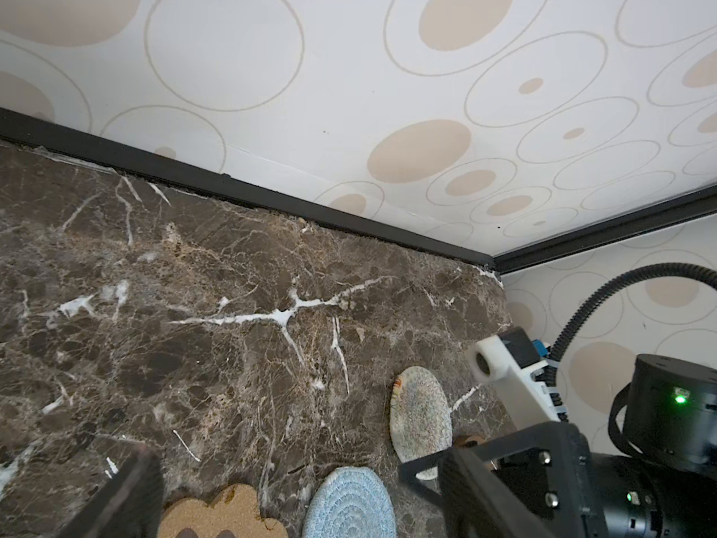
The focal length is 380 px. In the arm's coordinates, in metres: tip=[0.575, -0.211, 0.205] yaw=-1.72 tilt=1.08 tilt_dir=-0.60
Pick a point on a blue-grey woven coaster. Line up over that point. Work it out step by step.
Blue-grey woven coaster: at (350, 528)
Going straight down, the gripper lands at: (94, 466)
Gap right in the image ≈ 0.203 m
Gap up in the image ≈ -0.046 m
Image right, in the arm's axes = (cos(yaw), sin(yaw)) = (cos(-1.72), sin(-1.72)) = (-0.149, -0.989)
Image up, in the arm's axes = (-sin(yaw), cos(yaw)) = (0.989, -0.149)
Move = gap right * image right + gap up * image up = 0.203 * (-0.149, -0.989) + (-0.046) * (0.989, -0.149) = (-0.076, -0.194) m
Goal = tip + move = (0.575, -0.211) + (-0.076, -0.194) = (0.499, -0.405) m
Length of the move = sqrt((-0.076)^2 + (-0.194)^2) = 0.208 m
Lined up already (within 0.02 m)? 0.208 >= 0.02, so no
